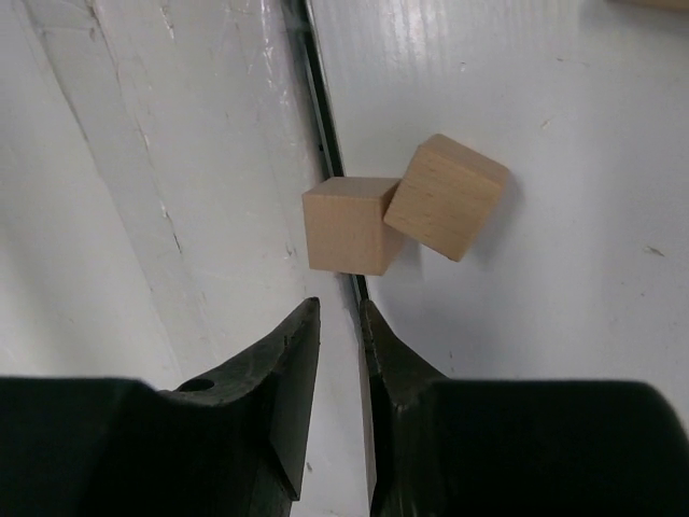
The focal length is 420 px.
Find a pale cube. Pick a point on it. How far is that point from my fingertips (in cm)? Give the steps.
Where the fingertips would meet: pixel (338, 308), depth ≈ 14.9 cm
Pale cube: pixel (345, 224), depth ≈ 15.0 cm
Forward = object depth - fingertip depth = 15.0 - 14.9 = 0.1 cm
Right of the fingertips ≈ 0.2 cm
Down from the fingertips ≈ -3.0 cm
Total distance = √(forward² + right² + down²) = √(0.1² + 0.2² + (-3.0)²) = 3.0 cm
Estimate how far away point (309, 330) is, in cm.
13.4
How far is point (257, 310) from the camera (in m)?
0.213
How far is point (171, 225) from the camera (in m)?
0.213
